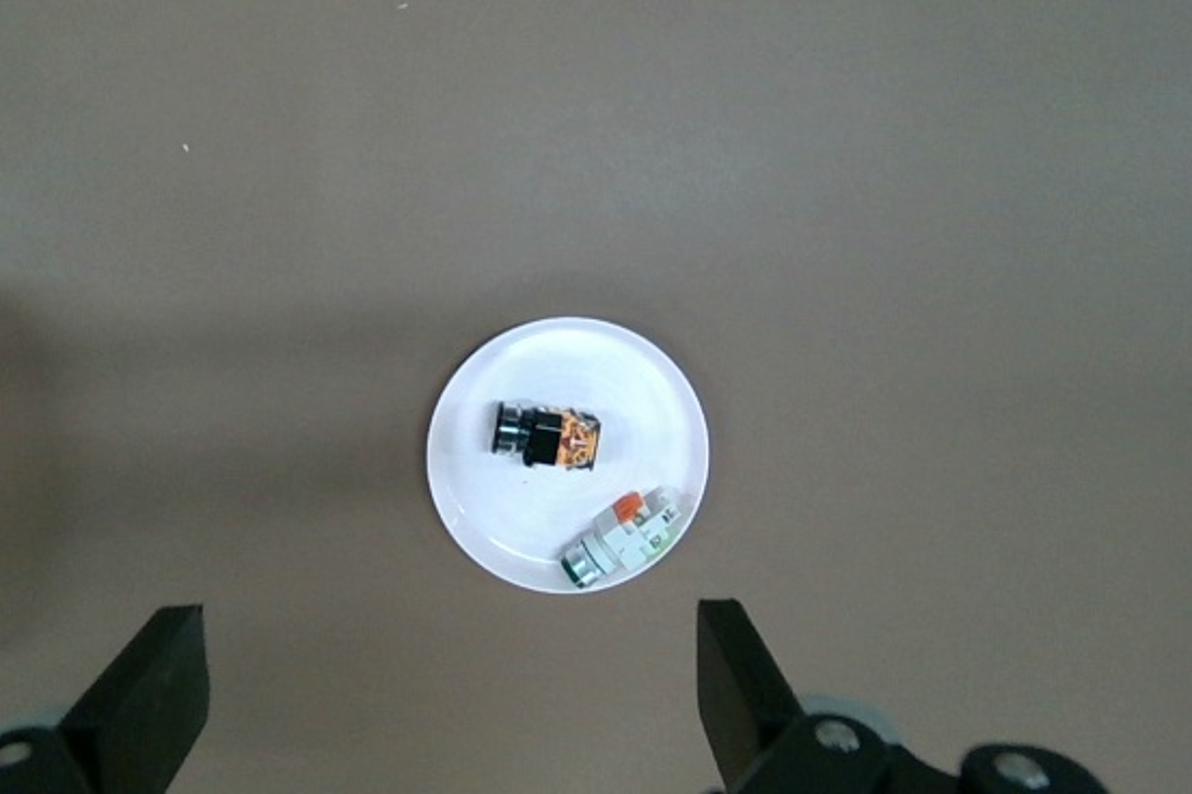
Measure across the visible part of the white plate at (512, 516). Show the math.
Physical span: about 18.3 cm
Edges: (428, 455), (707, 455)
Apparent span = 707 - 428 = 279 px
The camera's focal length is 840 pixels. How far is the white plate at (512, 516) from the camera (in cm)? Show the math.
Distance = focal length * physical span / apparent span = 840 * 18.3 / 279 = 55.1 cm
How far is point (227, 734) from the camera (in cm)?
57.5
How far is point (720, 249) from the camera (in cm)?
55.1
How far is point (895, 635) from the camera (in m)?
0.577
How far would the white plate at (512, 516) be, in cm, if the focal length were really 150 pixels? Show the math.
Distance = focal length * physical span / apparent span = 150 * 18.3 / 279 = 9.8 cm
